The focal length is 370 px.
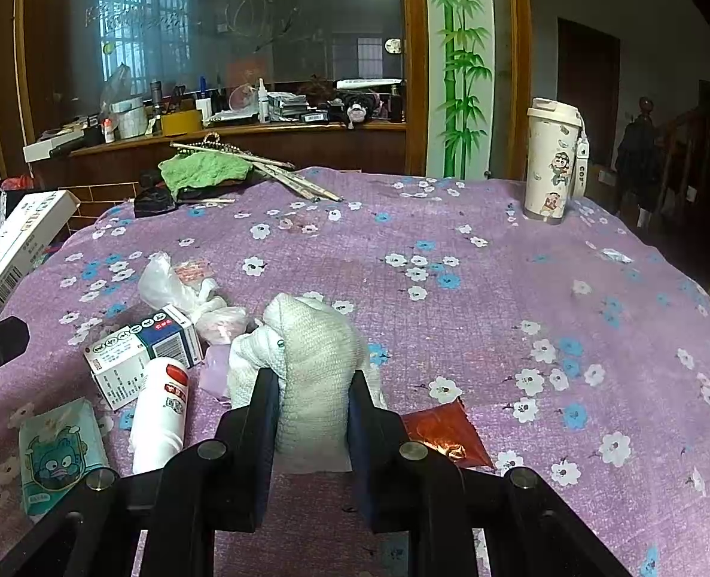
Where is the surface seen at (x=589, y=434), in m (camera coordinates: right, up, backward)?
(0.156, -0.094, -0.190)

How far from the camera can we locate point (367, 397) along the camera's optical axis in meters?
0.103

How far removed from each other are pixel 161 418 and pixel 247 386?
8.5cm

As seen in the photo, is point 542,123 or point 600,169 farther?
point 600,169

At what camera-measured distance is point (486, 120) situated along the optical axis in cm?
88.0

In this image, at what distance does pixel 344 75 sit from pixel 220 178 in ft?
1.748

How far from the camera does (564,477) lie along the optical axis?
0.545 ft

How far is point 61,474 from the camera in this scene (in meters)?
0.127

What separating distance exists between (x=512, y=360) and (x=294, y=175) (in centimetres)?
45.5

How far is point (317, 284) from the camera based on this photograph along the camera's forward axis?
13.36 inches

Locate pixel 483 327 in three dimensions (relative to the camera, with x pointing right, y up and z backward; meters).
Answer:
(0.107, -0.032, -0.291)

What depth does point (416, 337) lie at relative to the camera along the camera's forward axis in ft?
0.920

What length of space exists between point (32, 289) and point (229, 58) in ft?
2.685

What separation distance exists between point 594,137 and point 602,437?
15.365ft

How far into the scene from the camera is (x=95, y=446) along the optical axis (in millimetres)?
149

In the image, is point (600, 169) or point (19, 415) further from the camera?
point (600, 169)

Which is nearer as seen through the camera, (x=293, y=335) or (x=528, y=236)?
(x=293, y=335)

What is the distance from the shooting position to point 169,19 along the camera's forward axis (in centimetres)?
75.0

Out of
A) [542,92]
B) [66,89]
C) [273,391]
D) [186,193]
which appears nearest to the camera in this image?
[273,391]

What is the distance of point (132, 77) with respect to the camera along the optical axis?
842 mm

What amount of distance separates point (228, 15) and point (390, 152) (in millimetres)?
595

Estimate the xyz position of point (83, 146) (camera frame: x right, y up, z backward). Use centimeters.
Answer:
(-79.7, 43.0, -81.5)

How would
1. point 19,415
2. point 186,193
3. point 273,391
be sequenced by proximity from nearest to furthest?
point 273,391 → point 19,415 → point 186,193
